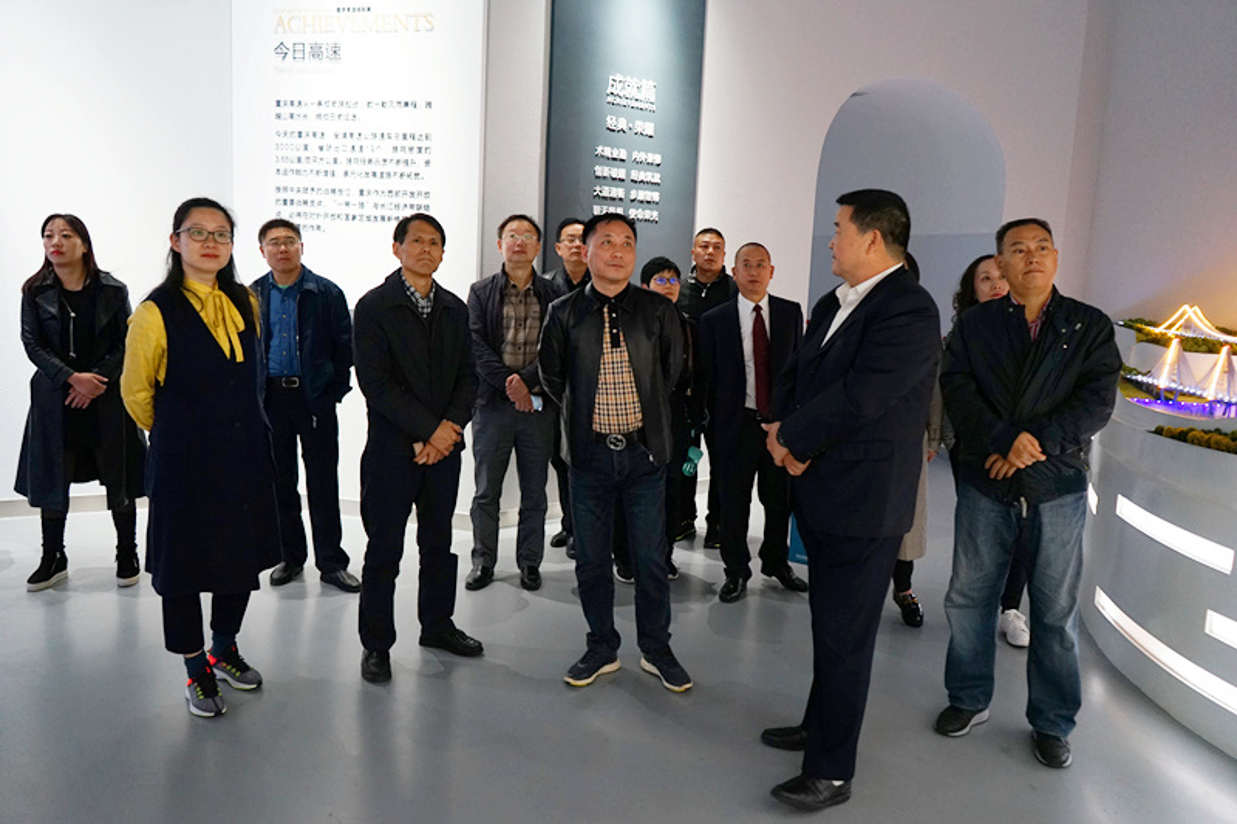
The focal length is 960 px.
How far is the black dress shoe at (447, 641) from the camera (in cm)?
384.7
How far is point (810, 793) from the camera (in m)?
2.775
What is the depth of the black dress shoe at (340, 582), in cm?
458.7
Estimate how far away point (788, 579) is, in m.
4.930
